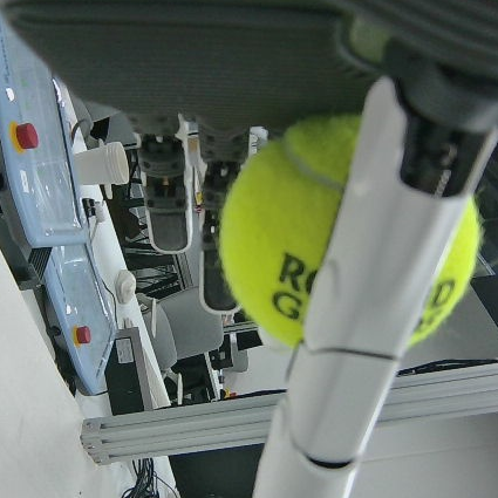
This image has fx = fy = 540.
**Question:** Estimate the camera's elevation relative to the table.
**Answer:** 26.0 cm

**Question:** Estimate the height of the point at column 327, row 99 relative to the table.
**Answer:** 27.7 cm

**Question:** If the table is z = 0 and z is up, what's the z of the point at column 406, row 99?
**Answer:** 28.4 cm

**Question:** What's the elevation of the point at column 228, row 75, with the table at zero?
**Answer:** 26.1 cm

